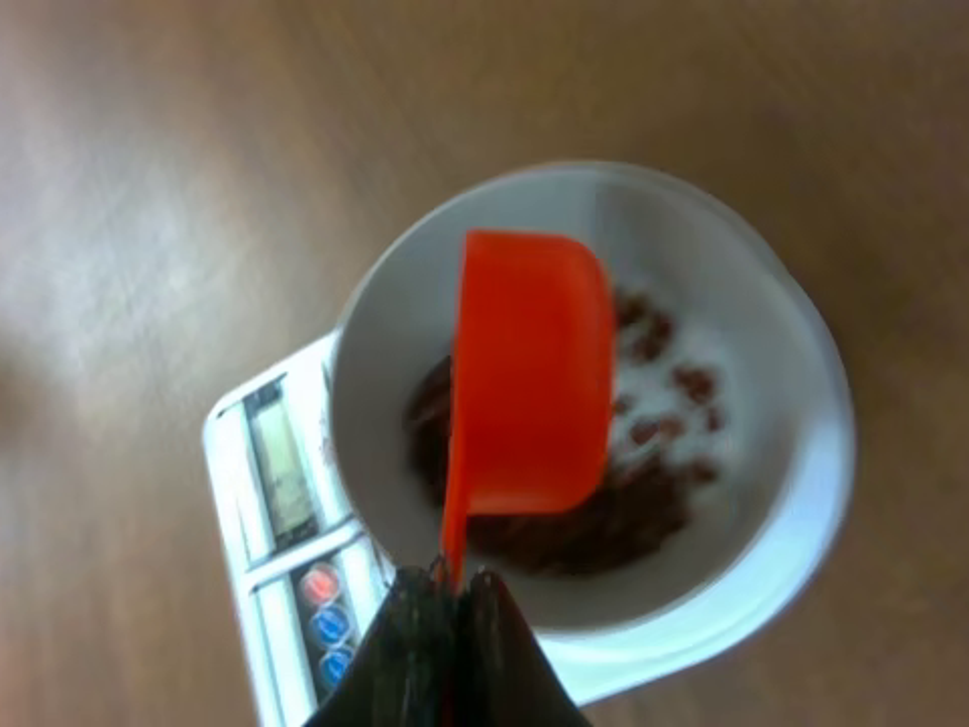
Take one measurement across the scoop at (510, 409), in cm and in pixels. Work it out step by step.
Physical size ≈ 2.6 cm
Edges: (454, 406), (611, 416)
Size in pixels = √((611 − 454)² + (416 − 406)²) = 157 px
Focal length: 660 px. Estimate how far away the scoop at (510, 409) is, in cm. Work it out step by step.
Depth = focal length × physical size / size in pixels = 660 × 2.6 / 157 = 10.9 cm
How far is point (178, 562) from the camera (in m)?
0.278
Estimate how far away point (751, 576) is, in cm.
17.8
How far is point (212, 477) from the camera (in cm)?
28.5
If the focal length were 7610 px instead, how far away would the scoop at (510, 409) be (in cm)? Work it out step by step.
Depth = focal length × physical size / size in pixels = 7610 × 2.6 / 157 = 126.0 cm
